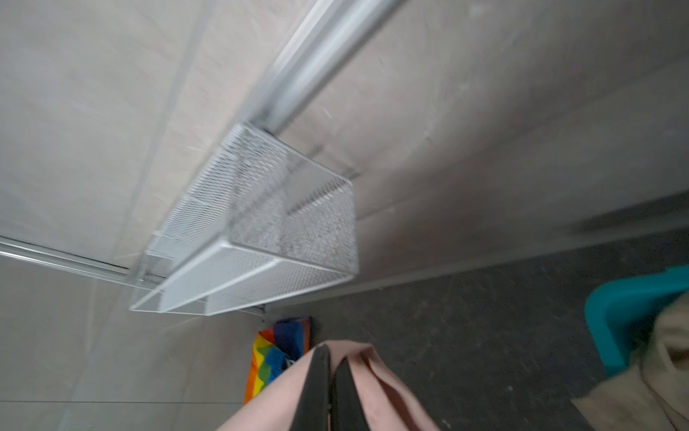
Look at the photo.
the surface at (424, 300) to the surface at (606, 43) depth separation	30.7 cm
depth reading for the surface at (278, 122)	21.2 cm
the surface at (51, 190) compared to the surface at (411, 102), nearer	The surface at (411, 102)
